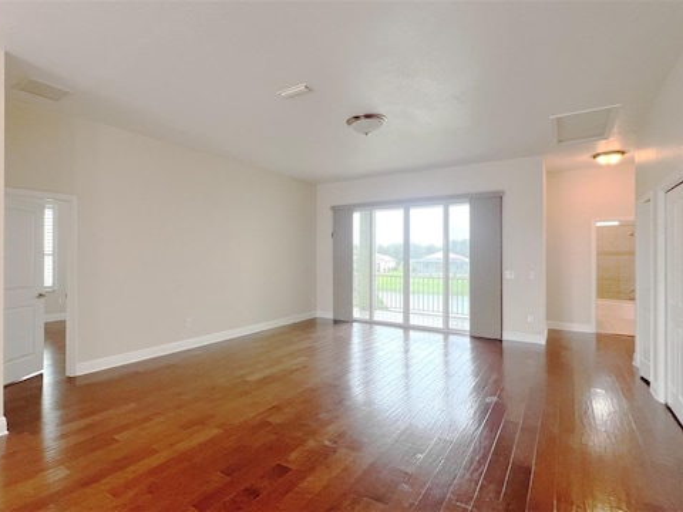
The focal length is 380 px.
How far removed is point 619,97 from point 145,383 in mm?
5375

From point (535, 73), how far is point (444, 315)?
4.32m

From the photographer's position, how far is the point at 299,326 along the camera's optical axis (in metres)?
6.97

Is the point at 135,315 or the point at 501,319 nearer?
the point at 135,315

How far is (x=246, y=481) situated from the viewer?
7.11 ft

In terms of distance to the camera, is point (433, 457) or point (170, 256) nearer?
point (433, 457)

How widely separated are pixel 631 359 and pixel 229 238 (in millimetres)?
5690

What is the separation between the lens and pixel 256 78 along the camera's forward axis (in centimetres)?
312

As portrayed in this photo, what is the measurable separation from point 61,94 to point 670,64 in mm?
5120

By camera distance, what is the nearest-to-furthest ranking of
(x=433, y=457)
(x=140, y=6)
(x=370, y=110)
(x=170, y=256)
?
1. (x=140, y=6)
2. (x=433, y=457)
3. (x=370, y=110)
4. (x=170, y=256)

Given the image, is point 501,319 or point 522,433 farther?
point 501,319

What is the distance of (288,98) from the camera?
3.55 metres

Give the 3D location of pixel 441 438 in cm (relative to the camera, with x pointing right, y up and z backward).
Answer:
(70, -132, -284)

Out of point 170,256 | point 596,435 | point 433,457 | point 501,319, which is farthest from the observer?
point 501,319

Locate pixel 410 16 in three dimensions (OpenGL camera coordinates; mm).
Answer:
(410, 1484, -2412)

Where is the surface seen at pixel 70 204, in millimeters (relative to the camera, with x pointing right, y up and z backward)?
(-3005, 574, -3854)

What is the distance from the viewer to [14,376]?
361 cm

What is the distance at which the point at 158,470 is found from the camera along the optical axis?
2214 mm

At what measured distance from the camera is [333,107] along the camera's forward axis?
379 centimetres

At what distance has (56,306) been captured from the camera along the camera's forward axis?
7266 mm

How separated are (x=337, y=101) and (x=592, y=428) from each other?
345 centimetres

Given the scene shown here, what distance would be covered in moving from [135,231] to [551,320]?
7105mm

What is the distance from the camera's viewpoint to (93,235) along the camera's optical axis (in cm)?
401
